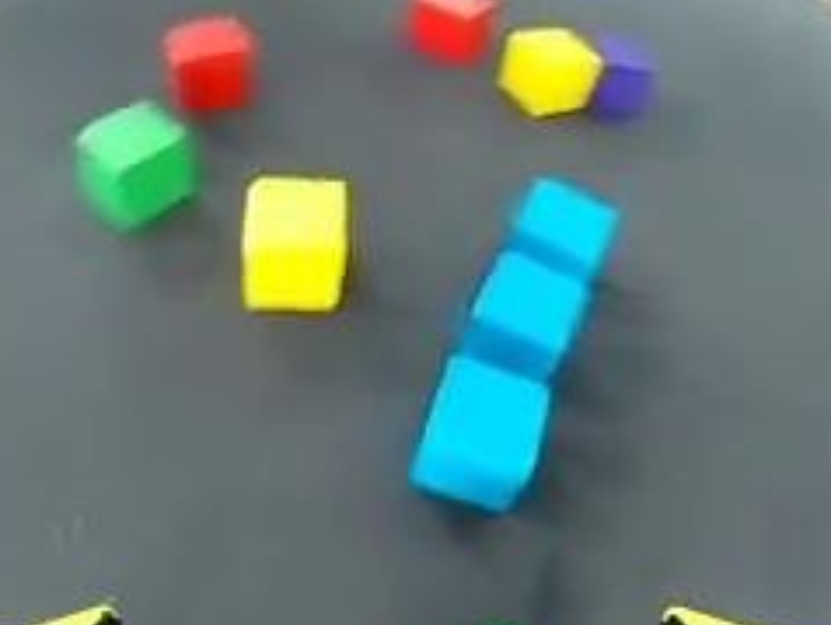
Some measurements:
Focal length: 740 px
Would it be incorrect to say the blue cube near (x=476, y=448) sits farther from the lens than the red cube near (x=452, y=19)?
Yes.
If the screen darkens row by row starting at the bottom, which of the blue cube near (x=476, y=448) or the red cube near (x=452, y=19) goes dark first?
The blue cube.
